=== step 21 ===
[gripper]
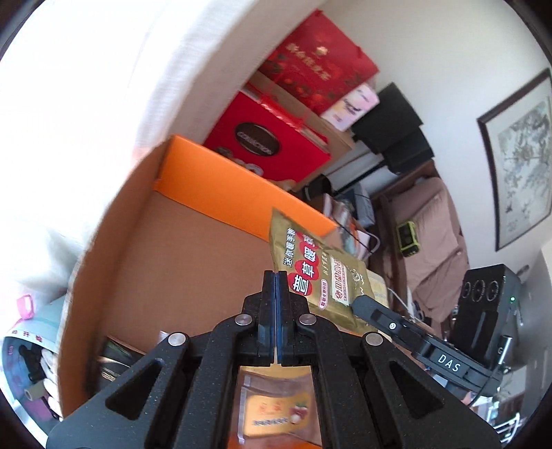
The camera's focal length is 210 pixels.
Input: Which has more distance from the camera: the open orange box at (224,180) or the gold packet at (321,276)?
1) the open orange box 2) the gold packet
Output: 1
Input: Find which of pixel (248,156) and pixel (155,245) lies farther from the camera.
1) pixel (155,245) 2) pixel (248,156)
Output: 2
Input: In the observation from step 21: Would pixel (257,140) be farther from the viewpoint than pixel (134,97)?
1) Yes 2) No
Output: 1
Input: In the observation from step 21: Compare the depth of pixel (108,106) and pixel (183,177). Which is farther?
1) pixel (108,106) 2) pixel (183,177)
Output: 2
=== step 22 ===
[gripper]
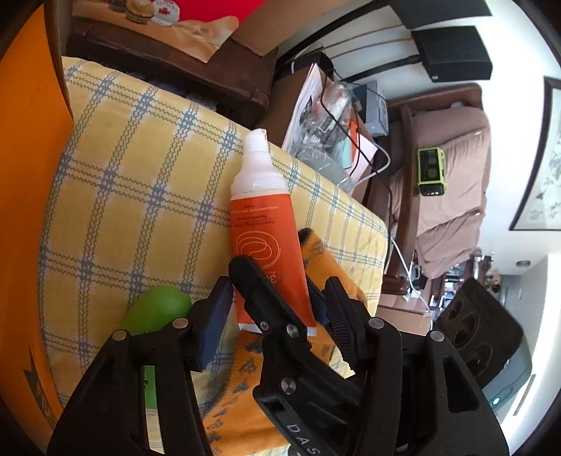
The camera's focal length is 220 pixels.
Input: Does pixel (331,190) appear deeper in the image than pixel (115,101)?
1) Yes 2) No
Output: 1
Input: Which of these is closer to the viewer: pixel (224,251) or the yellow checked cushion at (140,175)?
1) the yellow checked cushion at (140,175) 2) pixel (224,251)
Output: 1
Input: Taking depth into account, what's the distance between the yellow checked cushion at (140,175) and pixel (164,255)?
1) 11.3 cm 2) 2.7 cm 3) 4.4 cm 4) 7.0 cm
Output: 3
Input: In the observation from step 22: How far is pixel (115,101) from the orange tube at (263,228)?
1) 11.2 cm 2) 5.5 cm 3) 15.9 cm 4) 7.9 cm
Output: 1
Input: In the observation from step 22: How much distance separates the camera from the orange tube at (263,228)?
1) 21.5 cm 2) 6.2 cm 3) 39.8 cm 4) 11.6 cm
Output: 4
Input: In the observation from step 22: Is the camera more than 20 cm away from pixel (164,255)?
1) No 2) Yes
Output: 1
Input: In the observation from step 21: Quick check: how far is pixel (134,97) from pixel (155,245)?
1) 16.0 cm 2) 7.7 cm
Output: 1
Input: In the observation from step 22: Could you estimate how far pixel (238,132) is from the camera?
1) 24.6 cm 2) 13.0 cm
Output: 2
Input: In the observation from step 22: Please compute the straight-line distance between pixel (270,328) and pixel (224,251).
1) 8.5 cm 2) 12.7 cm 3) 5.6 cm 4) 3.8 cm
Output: 3
